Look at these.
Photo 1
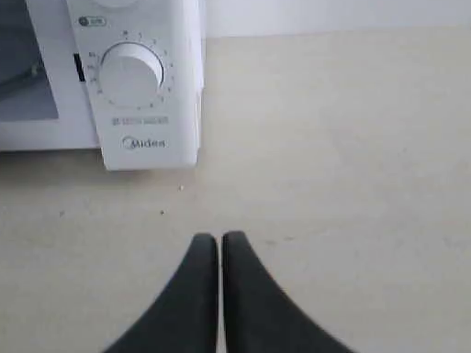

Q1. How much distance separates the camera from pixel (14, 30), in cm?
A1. 45.2

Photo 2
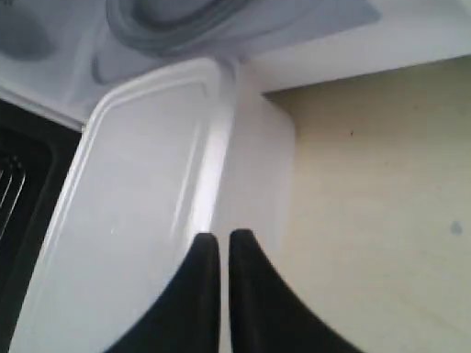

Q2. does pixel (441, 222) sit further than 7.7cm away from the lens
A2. yes

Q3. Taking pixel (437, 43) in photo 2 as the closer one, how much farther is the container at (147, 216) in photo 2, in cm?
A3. 3.1

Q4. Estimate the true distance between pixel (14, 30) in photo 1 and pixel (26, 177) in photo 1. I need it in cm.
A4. 16.0

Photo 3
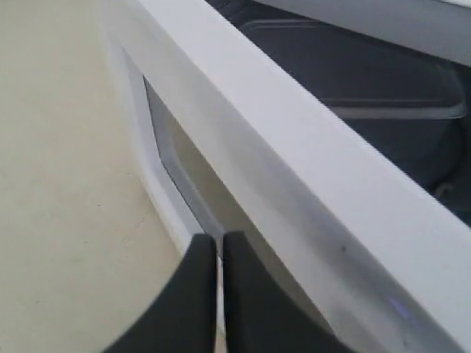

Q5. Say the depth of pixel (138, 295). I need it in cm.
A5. 38.5

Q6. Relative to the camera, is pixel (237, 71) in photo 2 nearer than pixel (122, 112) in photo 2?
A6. yes

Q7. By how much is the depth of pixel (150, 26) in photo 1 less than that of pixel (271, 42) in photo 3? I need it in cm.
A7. 9.9

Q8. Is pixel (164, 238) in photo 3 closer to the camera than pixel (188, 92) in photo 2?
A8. no

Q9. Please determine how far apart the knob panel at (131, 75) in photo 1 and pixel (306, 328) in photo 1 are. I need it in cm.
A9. 27.0

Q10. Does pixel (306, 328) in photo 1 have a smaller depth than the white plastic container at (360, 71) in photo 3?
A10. yes

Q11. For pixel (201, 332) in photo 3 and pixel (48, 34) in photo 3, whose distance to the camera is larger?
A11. pixel (48, 34) in photo 3

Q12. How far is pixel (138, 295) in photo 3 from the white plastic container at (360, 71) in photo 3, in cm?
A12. 26.3

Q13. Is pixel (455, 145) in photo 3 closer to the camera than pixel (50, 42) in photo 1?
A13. no

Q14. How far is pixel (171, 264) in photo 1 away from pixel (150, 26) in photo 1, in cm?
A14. 17.1

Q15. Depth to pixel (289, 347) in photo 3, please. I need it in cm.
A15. 7.0

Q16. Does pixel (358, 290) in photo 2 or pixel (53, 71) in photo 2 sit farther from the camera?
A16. pixel (53, 71) in photo 2

